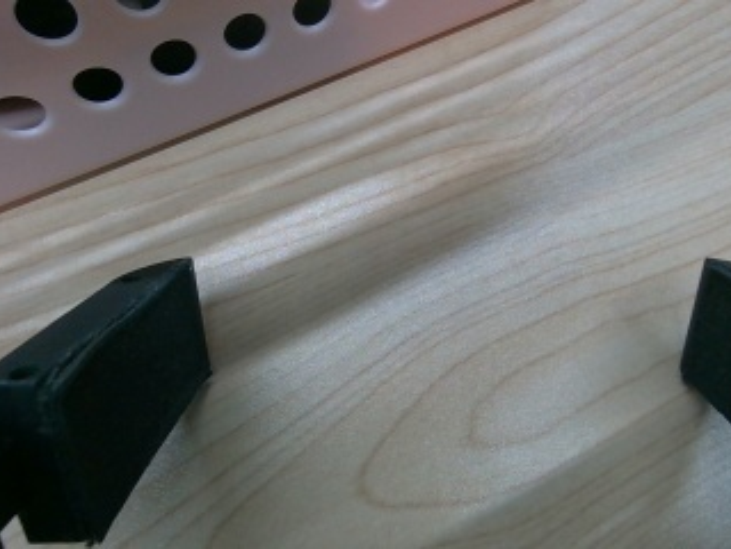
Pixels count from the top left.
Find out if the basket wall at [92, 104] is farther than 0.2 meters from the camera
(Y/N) N
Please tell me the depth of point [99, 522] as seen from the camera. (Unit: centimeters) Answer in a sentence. The camera is separated from point [99, 522] by 6.4 centimeters.
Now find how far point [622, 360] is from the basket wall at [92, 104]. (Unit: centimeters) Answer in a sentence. The 3D distance between the basket wall at [92, 104] and point [622, 360] comes to 11.6 centimeters.
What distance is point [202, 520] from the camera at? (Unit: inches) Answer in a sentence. Measured from the camera, point [202, 520] is 3.6 inches away.
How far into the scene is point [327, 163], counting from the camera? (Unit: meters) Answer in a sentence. From the lens, point [327, 163] is about 0.116 meters away.
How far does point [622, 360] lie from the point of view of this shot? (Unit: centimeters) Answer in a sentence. Seen from the camera, point [622, 360] lies at a depth of 9.5 centimeters.
